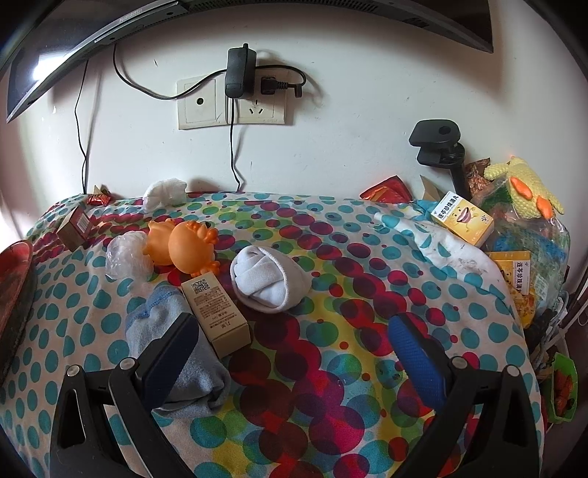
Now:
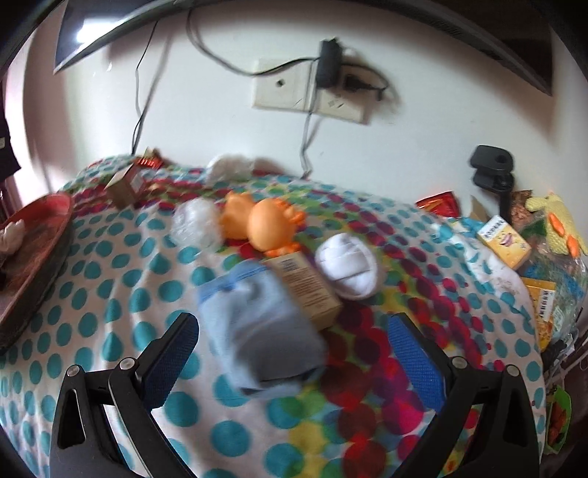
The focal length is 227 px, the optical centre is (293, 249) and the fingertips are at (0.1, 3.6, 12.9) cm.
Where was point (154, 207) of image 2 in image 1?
[100, 245]
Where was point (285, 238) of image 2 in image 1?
[203, 258]
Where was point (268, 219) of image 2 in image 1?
[183, 242]
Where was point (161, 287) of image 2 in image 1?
[103, 320]
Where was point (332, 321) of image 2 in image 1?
[249, 338]
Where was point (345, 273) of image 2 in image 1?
[254, 287]
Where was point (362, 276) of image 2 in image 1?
[275, 287]
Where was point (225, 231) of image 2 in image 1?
[151, 260]
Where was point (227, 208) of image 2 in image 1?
[149, 237]
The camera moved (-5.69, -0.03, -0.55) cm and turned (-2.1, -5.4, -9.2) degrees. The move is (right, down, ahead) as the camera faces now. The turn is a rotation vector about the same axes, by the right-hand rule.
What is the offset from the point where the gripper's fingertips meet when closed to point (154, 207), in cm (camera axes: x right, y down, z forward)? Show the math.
Same point in image 1: (100, 245)
Lens distortion: too large to triangulate
Depth by eye ≈ 25.8 cm
Right of the camera ≈ -18.4 cm
Down from the camera ≈ -5.6 cm
From the fingertips = (right, down, depth) - fingertips = (-18.4, -5.6, 25.8) - (0.1, 3.6, 12.9) = (-18.5, -9.2, 12.9) cm
Is that point where the fingertips would close? no
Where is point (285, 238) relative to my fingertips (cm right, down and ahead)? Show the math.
Same point in image 1: (203, 258)
Lens distortion: too large to triangulate
Depth by eye ≈ 20.8 cm
Right of the camera = (x - centre x) * depth / focal length = (285 - 293) * 20.8 / 227 = -0.7 cm
Down from the camera = (y - centre y) * depth / focal length = (238 - 249) * 20.8 / 227 = -1.0 cm
From the fingertips = (right, down, depth) - fingertips = (-0.7, -1.0, 20.8) - (0.1, 3.6, 12.9) = (-0.8, -4.6, 7.9) cm
Is that point where the fingertips would close? no
